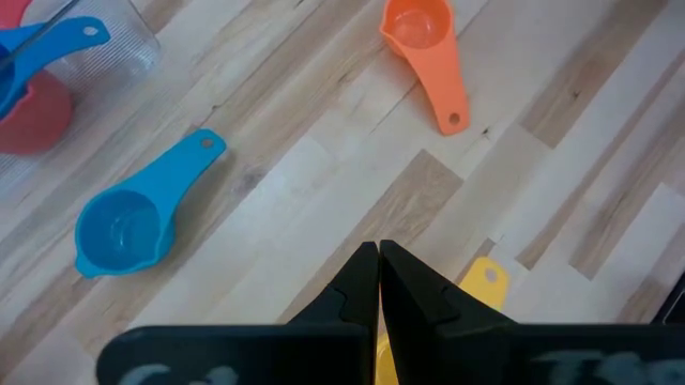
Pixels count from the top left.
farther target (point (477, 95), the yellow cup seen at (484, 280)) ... Point (477, 95)
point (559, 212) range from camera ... 29cm
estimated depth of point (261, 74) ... 32cm
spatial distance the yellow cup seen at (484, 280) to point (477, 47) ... 22cm
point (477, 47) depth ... 32cm
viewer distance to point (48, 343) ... 27cm
